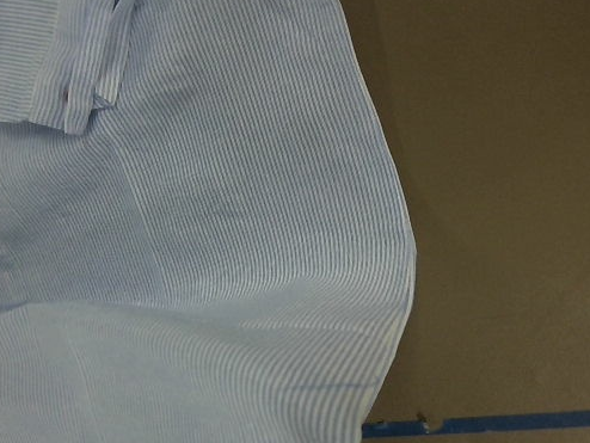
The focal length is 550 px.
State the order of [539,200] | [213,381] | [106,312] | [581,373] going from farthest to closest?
[106,312], [581,373], [539,200], [213,381]

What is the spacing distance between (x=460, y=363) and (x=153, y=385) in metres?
0.16

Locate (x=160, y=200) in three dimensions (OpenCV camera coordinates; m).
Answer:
(-0.077, -0.012, 0.318)

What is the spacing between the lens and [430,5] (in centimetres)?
25.3

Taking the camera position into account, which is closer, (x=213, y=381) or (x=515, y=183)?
(x=213, y=381)

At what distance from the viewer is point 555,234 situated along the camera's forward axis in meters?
0.27

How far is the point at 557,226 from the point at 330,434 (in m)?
0.16

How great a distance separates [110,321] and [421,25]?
0.22 meters

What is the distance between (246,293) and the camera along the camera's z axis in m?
0.31

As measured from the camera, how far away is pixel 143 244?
0.33 meters

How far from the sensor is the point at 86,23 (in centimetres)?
29.5

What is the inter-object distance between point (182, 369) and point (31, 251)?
165 millimetres

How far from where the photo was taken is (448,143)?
270mm

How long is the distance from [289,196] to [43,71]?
15.8cm

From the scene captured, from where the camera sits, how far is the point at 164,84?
29.7cm

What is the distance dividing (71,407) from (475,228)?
23.7 centimetres

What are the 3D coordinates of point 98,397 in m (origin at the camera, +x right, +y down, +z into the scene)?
(-0.103, 0.092, 0.294)

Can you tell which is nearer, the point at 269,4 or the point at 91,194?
the point at 269,4

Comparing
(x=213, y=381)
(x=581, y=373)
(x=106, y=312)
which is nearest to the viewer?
(x=213, y=381)

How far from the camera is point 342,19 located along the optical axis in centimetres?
26.4

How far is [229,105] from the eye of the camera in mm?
291

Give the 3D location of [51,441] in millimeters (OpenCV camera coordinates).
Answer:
(-134, 121, 309)

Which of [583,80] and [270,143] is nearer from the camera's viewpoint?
[583,80]
